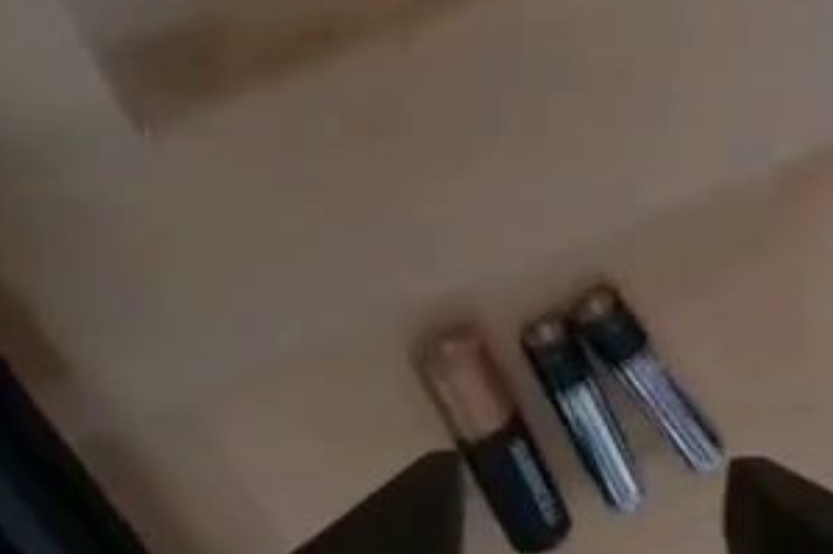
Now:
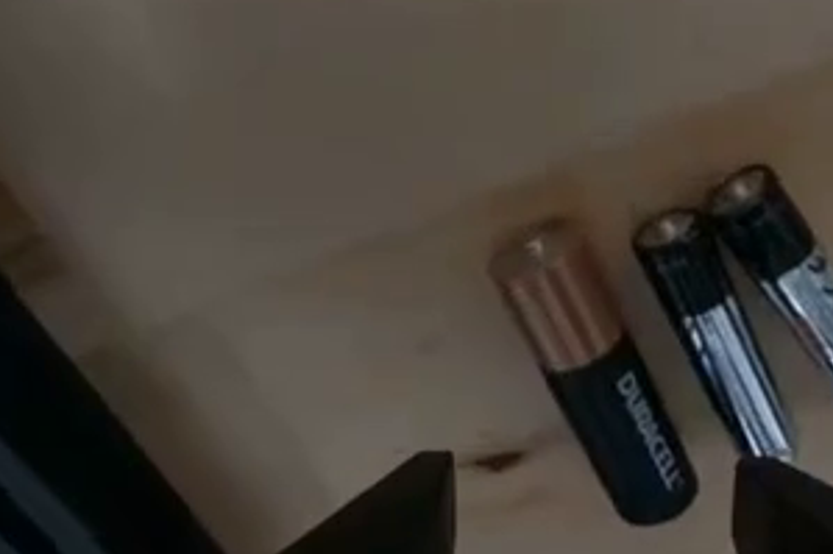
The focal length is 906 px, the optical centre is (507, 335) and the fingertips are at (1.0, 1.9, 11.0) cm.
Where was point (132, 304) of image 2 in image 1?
[123, 399]
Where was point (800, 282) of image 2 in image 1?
[639, 368]
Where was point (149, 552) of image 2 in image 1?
out of view
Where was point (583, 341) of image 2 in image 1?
[485, 417]
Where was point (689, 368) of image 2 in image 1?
[564, 434]
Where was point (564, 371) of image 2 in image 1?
[471, 440]
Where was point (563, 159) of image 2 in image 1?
[469, 281]
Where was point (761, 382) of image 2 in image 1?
[617, 442]
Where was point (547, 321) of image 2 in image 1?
[457, 402]
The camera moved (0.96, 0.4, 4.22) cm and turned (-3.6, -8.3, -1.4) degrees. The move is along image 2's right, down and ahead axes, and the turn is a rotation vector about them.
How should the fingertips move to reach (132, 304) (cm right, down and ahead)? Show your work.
In image 1: (123, 399)
Lens distortion: small
With the camera's turn undone = (123, 399) rotated by (3.6, 8.3, 1.4) degrees = (270, 333)
Disparity in x = 270 - 132 = 138 px
Pixels from centre = 270 - 507 = -237 px
Depth = (focal length * move right - pixels from centre * move ahead) / disparity = (906 * 0.96 - (-237) * 4.22) / 138 = (869.76 - (-1000.14)) / 138 = 1869.9 / 138 = 13.6 cm
Right of the camera = (x - centre x) * depth / focal length = (132 - 507) * 13.6 / 906 = -5.6 cm
Down from the camera = (y - centre y) * depth / focal length = (304 - 335) * 13.6 / 906 = -0.5 cm
Offset = (right, down, depth) - fingertips = (-5.6, -0.5, 13.6) - (1.0, 1.9, 11.0) = (-6.6, -2.4, 2.6) cm
Between the fingers? no
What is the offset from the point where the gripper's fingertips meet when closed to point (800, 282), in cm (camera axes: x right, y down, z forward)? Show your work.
In image 1: (639, 368)
Lens distortion: small
With the camera's turn undone = (639, 368) rotated by (3.6, 8.3, 1.4) degrees = (777, 316)
Disparity in y = 316 - 282 = 34 px
Pixels from centre = 316 - 335 = -19 px
Depth = (focal length * move down - pixels from centre * move ahead) / disparity = (906 * 0.4 - (-19) * 4.22) / 34 = (362.4 - (-80.18)) / 34 = 442.58 / 34 = 13.0 cm
Right of the camera = (x - centre x) * depth / focal length = (800 - 507) * 13.0 / 906 = 4.2 cm
Down from the camera = (y - centre y) * depth / focal length = (282 - 335) * 13.0 / 906 = -0.8 cm
Offset = (right, down, depth) - fingertips = (4.2, -0.8, 13.0) - (1.0, 1.9, 11.0) = (3.2, -2.7, 2.0) cm
Between the fingers? no
